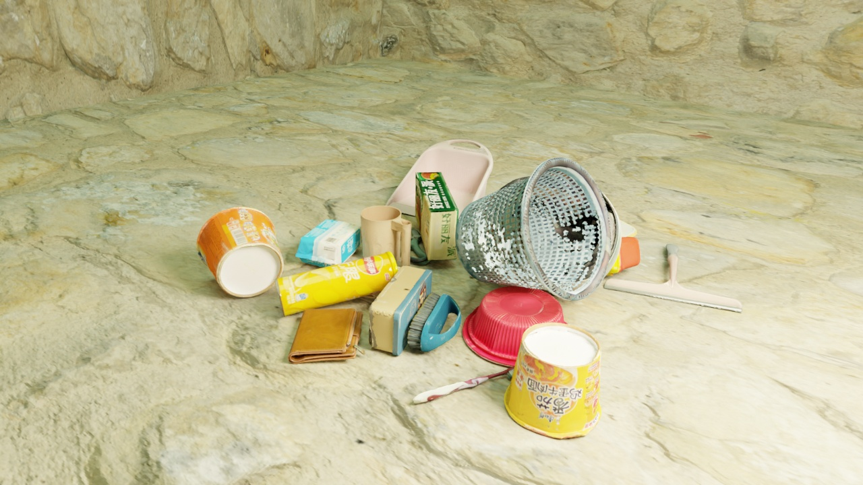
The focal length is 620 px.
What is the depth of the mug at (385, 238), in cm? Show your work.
Edges: (397, 208), (397, 264)
Real span across the view ≈ 11.5 cm
Apparent span = 264 - 208 = 56 px
Depth = focal length * real span / apparent span = 620 * 11.5 / 56 = 127.3 cm
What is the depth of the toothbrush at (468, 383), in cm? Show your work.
Edges: (412, 401), (513, 369)
Real span across the view ≈ 15.6 cm
Apparent span = sqrt((513 - 412)^2 + (401 - 369)^2) = 106 px
Depth = focal length * real span / apparent span = 620 * 15.6 / 106 = 91.2 cm
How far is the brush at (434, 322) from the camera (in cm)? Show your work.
Edges: (433, 292), (433, 349)
Real span across the view ≈ 9.5 cm
Apparent span = 349 - 292 = 57 px
Depth = focal length * real span / apparent span = 620 * 9.5 / 57 = 103.3 cm
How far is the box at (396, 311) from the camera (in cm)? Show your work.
Edges: (416, 267), (376, 349)
Real span across the view ≈ 15.4 cm
Apparent span = sqrt((416 - 376)^2 + (349 - 267)^2) = 91 px
Depth = focal length * real span / apparent span = 620 * 15.4 / 91 = 104.9 cm
